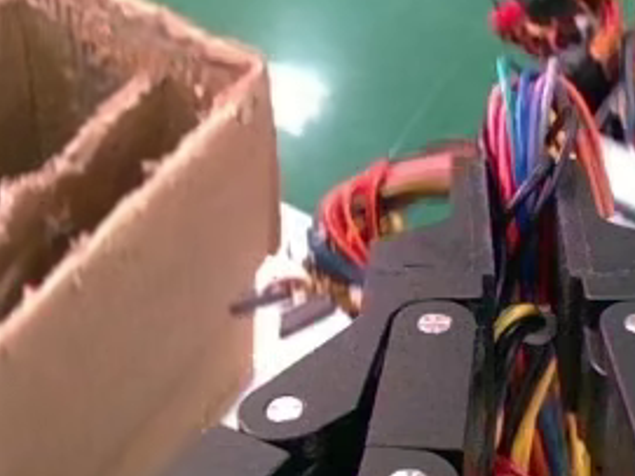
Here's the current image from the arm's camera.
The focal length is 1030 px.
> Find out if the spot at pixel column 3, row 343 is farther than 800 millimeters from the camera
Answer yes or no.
No.
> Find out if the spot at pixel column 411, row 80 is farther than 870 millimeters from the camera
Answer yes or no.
Yes.
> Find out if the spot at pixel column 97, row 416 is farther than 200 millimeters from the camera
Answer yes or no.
Yes.
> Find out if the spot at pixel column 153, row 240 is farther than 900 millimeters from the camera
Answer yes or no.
No.
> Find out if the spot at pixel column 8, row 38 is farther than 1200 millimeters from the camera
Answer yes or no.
No.
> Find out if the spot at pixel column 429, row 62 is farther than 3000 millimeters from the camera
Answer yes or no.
No.
